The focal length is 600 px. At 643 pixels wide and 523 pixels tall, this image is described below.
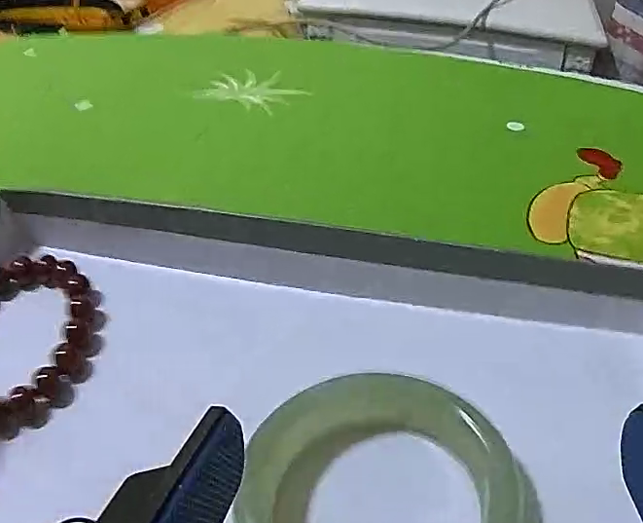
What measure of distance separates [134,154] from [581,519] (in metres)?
0.279

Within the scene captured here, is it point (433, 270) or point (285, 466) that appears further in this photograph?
point (433, 270)

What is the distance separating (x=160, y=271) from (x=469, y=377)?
0.424ft

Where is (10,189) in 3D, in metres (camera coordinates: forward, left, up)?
(0.243, 0.141, 0.031)

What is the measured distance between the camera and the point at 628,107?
34.2cm

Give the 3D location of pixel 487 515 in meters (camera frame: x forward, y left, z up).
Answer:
(0.142, -0.041, -0.066)

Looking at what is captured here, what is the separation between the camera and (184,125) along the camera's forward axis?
0.339 m

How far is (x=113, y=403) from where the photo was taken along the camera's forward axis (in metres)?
0.197

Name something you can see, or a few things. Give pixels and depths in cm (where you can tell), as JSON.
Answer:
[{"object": "shallow grey box", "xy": [349, 244], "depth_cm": 21.4}, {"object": "white nightstand", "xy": [457, 5], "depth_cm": 94.8}, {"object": "dark red bead bracelet", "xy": [24, 346]}, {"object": "pale green jade bangle", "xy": [390, 521]}]

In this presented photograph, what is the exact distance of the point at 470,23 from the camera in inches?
35.10

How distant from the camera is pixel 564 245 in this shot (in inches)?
9.81

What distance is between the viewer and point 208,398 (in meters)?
0.198

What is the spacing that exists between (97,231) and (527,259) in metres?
0.172

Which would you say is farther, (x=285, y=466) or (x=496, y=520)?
(x=285, y=466)

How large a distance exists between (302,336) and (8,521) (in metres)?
0.124

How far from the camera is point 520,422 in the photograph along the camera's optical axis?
18.2 centimetres

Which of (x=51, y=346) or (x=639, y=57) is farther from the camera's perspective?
(x=639, y=57)

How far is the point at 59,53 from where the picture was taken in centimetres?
44.7
